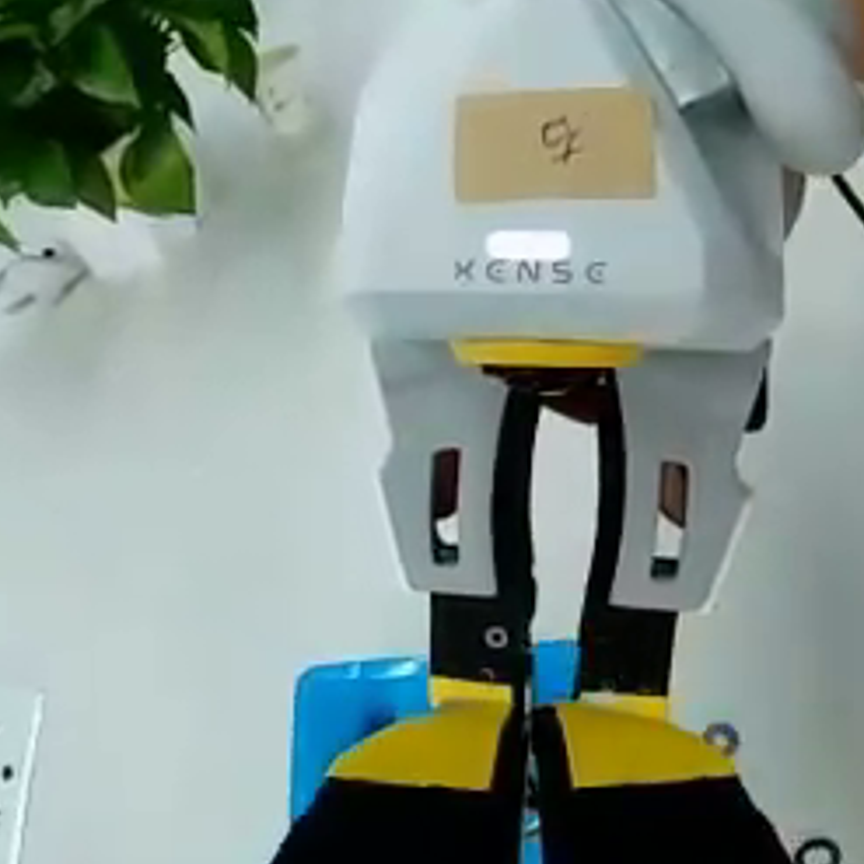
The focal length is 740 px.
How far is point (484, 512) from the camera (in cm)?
16.2
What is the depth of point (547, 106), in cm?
8.9
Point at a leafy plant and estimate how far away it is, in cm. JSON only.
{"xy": [40, 96], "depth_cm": 39.6}
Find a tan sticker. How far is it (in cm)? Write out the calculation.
Pixel: (568, 141)
Edge pixels: (455, 147), (651, 142)
Size in the image = √((651 − 455)² + (147 − 142)²) = 196 px
Actual size ≈ 2.4 cm
Depth = focal length × actual size ÷ size in the image = 740 × 2.4 ÷ 196 = 9.1 cm
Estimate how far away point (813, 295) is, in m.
0.42
